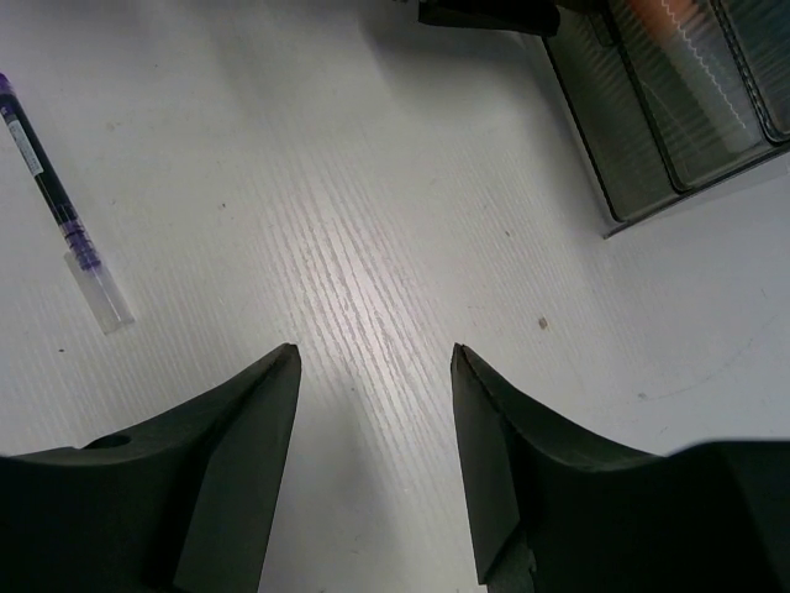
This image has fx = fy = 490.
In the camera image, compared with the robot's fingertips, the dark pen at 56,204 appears higher.
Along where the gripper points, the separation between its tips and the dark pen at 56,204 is 102 millimeters.
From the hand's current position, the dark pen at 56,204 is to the left.
